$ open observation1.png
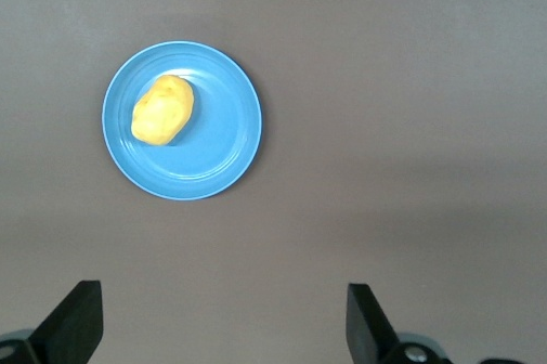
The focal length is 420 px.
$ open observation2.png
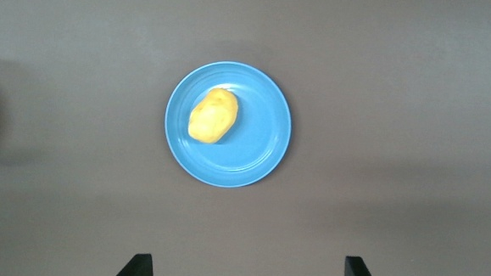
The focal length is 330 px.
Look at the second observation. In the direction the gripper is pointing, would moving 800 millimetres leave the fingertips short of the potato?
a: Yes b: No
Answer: b
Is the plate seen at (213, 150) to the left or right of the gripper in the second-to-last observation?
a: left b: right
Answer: a
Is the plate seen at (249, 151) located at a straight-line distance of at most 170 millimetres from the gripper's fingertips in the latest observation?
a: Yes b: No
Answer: b
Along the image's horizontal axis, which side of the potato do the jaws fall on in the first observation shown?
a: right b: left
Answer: a
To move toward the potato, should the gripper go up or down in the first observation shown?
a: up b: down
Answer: a
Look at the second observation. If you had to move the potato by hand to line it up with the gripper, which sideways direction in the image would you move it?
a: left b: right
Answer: b
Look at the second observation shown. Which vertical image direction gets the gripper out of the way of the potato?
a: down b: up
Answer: a
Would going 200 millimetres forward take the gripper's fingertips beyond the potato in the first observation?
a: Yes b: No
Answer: b
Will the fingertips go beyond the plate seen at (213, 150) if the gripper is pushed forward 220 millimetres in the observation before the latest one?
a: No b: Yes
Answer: a
